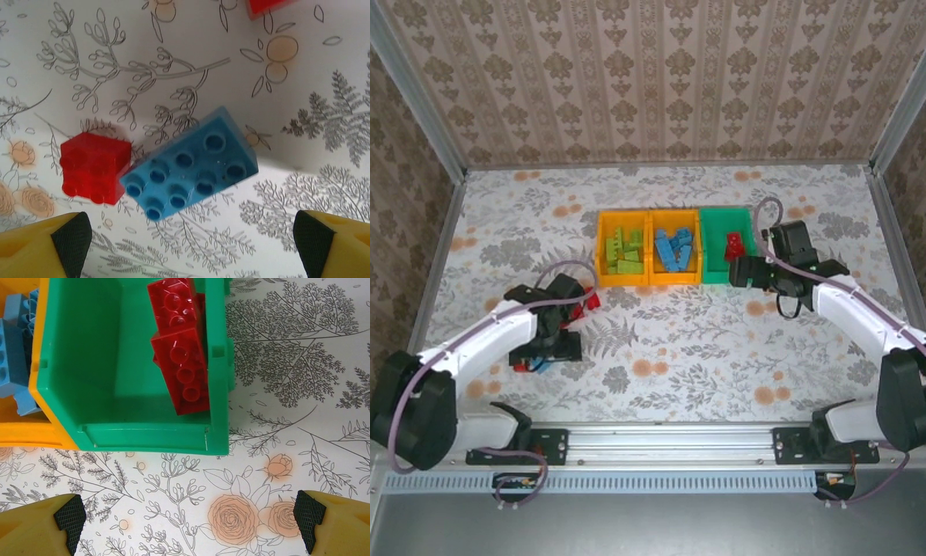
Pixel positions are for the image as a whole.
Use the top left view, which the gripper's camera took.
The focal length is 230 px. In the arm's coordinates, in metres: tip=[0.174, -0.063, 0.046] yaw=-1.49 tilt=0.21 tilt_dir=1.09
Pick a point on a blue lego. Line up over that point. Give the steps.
Blue lego: pixel (191, 174)
Spot straight below the gripper: (197, 198)
Error right in the picture ≈ -0.003 m
Error up in the picture ≈ 0.012 m
Picture right, in the arm's axes = (cos(yaw), sin(yaw)) = (cos(-1.49), sin(-1.49)) = (0.081, -0.997)
Picture up, in the arm's axes = (-sin(yaw), cos(yaw)) = (0.997, 0.081)
Move = error right × picture right + error up × picture up = -0.003 × (0.081, -0.997) + 0.012 × (0.997, 0.081) = (0.012, 0.004) m
New position = tip + move = (0.174, -0.063) + (0.012, 0.004) = (0.186, -0.059) m
Length of the move = √(0.012² + 0.004²) = 0.013 m
Lined up to begin with (within 0.02 m)? 0.013 < 0.02, so yes
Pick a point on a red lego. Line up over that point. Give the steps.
Red lego: pixel (95, 168)
Spot straight below the gripper: (197, 198)
Error right in the picture ≈ -0.053 m
Error up in the picture ≈ 0.011 m
Picture right, in the arm's axes = (cos(yaw), sin(yaw)) = (cos(-1.49), sin(-1.49)) = (0.081, -0.997)
Picture up, in the arm's axes = (-sin(yaw), cos(yaw)) = (0.997, 0.081)
Move = error right × picture right + error up × picture up = -0.053 × (0.081, -0.997) + 0.011 × (0.997, 0.081) = (0.007, 0.054) m
New position = tip + move = (0.174, -0.063) + (0.007, 0.054) = (0.181, -0.009) m
Length of the move = √(0.007² + 0.054²) = 0.054 m
Lined up to begin with (within 0.02 m)? 0.054 ≥ 0.02, so no
